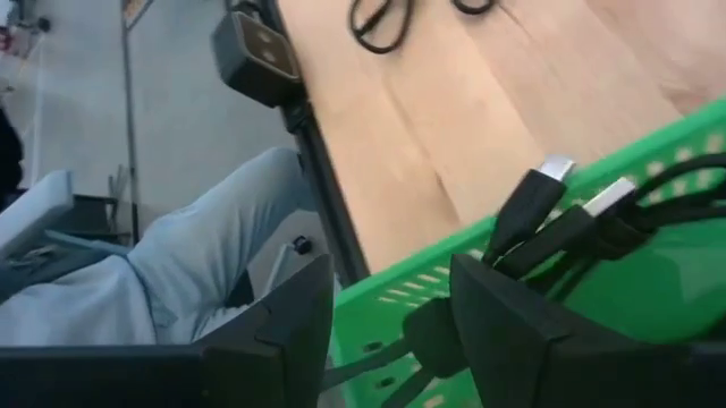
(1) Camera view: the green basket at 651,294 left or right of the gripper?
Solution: The answer is right.
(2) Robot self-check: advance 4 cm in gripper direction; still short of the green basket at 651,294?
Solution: no
